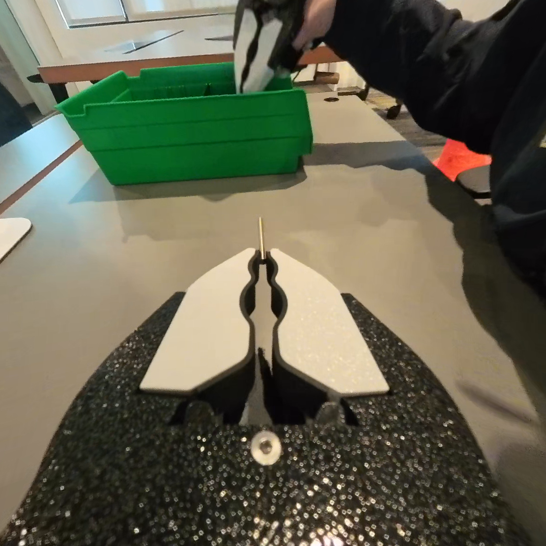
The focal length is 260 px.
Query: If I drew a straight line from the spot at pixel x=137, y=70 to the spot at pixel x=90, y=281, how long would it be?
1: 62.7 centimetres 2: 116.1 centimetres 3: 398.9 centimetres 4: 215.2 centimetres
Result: 1
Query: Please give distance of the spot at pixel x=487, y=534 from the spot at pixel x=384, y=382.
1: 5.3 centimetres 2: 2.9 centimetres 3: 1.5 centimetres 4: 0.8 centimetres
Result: 2
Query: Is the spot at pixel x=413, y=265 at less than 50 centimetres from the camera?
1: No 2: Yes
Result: 2
